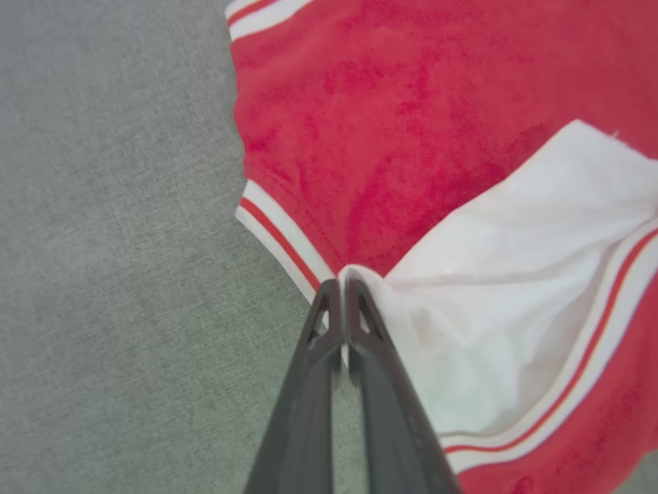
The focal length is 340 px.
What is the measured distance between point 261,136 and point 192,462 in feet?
0.47

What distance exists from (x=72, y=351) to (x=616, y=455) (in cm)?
24.2

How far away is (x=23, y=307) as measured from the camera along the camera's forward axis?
163 millimetres

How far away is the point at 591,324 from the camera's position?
0.13 metres

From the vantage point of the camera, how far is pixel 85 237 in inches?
6.34

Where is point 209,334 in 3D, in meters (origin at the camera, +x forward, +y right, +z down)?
(0.150, -0.052, 0.038)

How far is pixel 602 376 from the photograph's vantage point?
0.418 ft

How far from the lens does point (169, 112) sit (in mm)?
158

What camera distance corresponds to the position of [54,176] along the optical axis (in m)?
0.16

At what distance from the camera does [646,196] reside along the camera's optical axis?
13.1 cm

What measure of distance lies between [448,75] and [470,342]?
0.12m

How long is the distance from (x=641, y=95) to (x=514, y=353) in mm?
130

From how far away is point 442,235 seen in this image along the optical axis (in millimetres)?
133

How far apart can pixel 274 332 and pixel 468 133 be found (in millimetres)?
122

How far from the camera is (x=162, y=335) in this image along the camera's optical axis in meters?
0.15

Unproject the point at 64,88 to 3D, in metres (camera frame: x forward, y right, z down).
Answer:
(0.166, -0.133, -0.079)

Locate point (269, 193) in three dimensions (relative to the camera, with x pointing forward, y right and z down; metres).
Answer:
(0.143, -0.025, -0.023)

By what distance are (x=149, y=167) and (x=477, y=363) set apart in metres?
0.17
